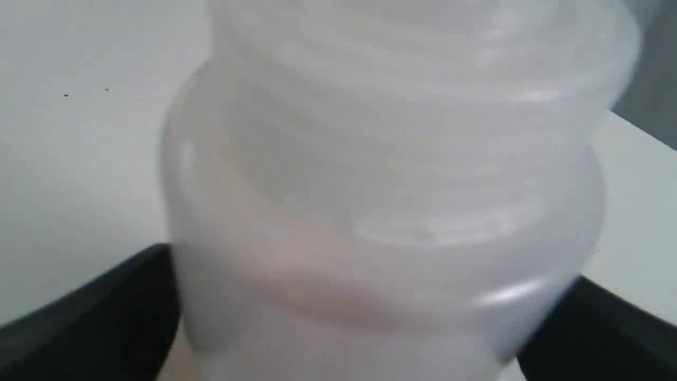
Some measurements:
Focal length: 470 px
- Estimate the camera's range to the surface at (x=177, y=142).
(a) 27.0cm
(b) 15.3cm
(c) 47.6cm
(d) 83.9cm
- (a)
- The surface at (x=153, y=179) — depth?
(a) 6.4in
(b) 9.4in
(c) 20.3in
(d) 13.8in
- (b)
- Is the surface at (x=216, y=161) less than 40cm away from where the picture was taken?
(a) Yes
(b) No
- (a)
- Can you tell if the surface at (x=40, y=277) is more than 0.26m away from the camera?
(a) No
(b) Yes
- (a)
